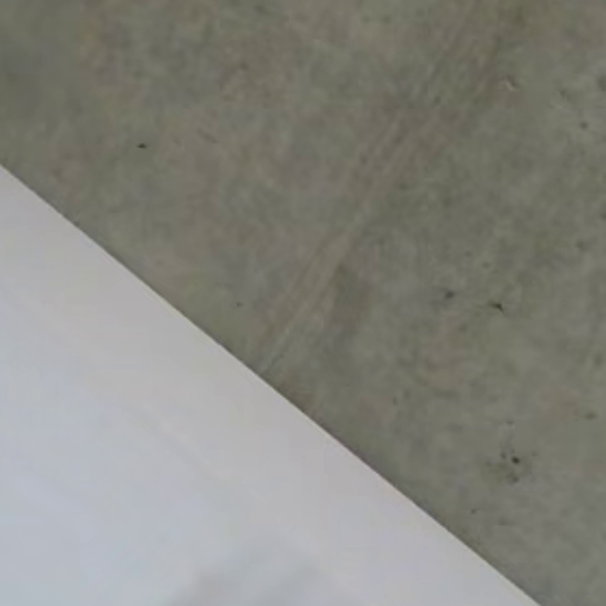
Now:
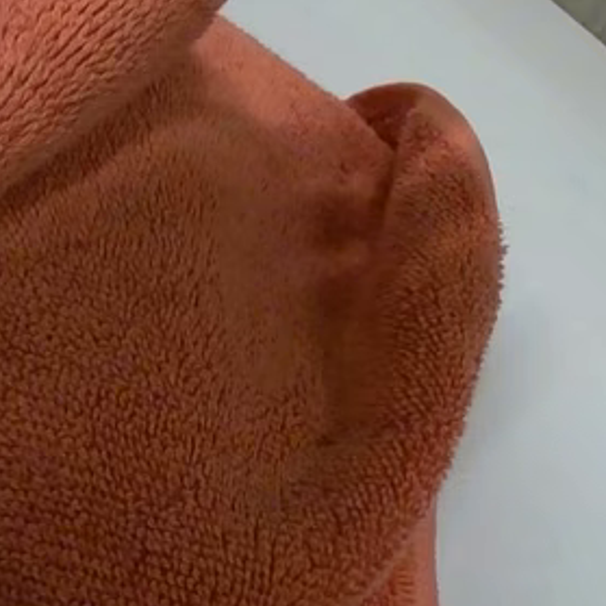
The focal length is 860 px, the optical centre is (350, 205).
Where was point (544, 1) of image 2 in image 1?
[210, 348]
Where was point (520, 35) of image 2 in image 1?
[175, 401]
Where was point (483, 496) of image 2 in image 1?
out of view
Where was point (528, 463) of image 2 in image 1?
out of view
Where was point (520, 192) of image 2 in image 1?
out of view
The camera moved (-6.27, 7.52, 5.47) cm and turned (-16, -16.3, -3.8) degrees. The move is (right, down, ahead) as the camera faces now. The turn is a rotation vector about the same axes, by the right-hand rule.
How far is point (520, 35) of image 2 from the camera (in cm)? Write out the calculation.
Same point in image 1: (175, 401)
Lens distortion: small
Without the rotation = (175, 401) rotated by (16, 16.3, 3.8) degrees = (420, 151)
Shift in y = 151 - 35 = 116 px
Pixels from centre = 151 - 205 = -54 px
Depth = (focal length * move down - pixels from centre * move ahead) / shift = (860 * 7.52 - (-54) * 5.47) / 116 = (6467.2 - (-295.38)) / 116 = 6762.58 / 116 = 58.3 cm
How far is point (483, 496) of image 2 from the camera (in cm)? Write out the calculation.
Same point in image 1: out of view, so can't triangulate
Depth ≈ 24.2 cm
